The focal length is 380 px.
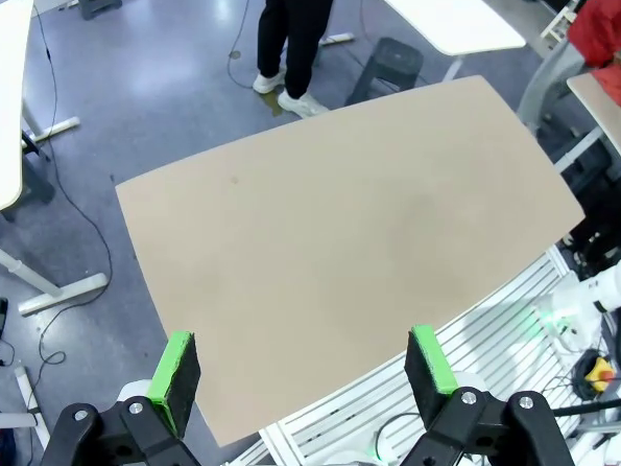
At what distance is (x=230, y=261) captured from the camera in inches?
29.58

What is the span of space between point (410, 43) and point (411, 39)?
0.070 meters

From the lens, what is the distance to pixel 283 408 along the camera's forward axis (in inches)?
25.61

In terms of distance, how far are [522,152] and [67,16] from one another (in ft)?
10.763

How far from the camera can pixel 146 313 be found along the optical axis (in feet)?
4.986

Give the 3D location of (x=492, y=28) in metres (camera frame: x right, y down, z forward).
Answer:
(0.789, -0.877, 1.338)

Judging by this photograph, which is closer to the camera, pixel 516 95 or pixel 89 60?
pixel 89 60

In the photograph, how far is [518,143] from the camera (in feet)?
3.416

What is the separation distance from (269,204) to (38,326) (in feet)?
4.561

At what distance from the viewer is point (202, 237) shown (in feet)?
2.502

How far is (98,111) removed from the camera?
6.257 ft

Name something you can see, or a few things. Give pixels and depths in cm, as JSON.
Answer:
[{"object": "beige table", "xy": [344, 238], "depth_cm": 81.2}]

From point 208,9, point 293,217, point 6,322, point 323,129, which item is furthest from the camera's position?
point 208,9

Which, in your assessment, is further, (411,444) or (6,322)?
(6,322)

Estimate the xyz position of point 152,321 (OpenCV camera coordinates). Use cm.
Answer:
(-68.0, 38.2, 151.1)

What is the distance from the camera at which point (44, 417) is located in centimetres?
123.1

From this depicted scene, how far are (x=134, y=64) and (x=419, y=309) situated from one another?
2.268m

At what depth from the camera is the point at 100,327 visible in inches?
57.27
